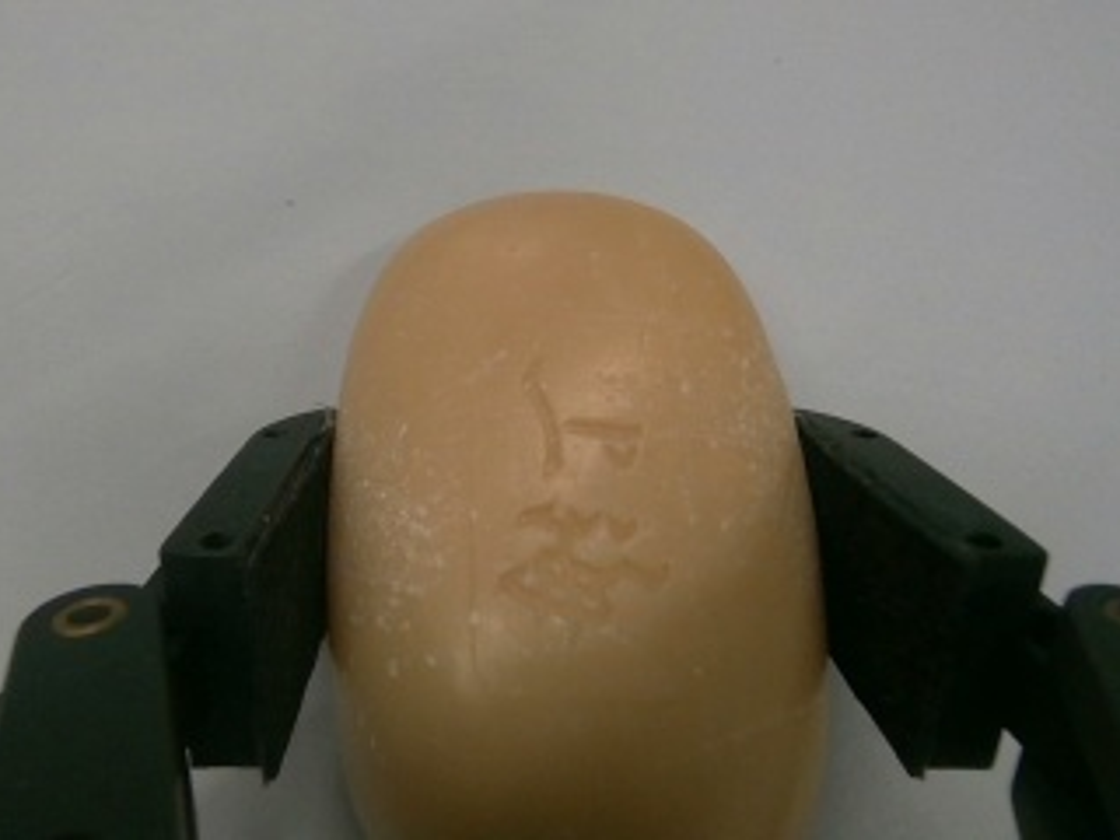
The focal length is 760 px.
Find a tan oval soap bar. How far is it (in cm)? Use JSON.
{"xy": [579, 624], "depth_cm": 6.8}
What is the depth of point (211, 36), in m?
0.139
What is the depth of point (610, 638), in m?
0.068
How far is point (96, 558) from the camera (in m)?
0.105
